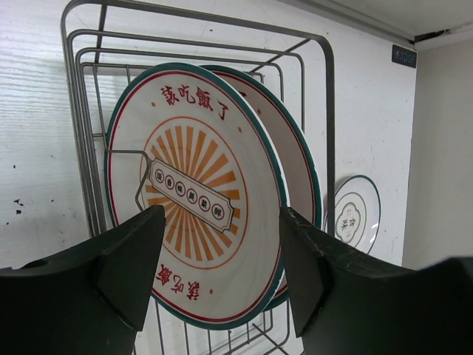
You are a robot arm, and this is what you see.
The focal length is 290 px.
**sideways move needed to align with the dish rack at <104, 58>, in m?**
Left by 0.119 m.

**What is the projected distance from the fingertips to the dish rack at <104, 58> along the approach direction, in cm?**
18.5 cm.

